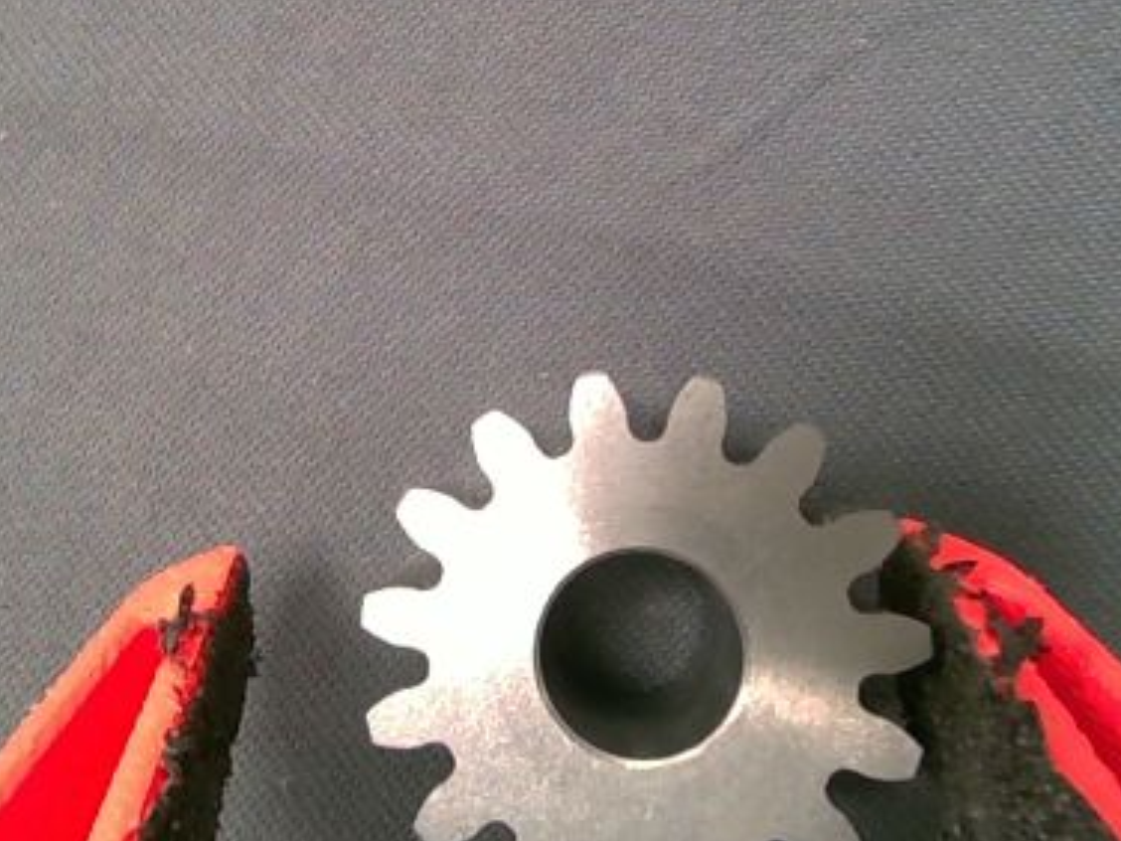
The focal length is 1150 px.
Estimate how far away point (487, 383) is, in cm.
11.2
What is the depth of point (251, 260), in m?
0.117
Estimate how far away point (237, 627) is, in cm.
8.4
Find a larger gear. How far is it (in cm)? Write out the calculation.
Pixel: (648, 794)
Endpoints: (430, 665), (907, 665)
Apparent size = 907 - 430 = 477 px
Actual size ≈ 3.5 cm
Distance = focal length × actual size / apparent size = 1150 × 3.5 / 477 = 8.4 cm
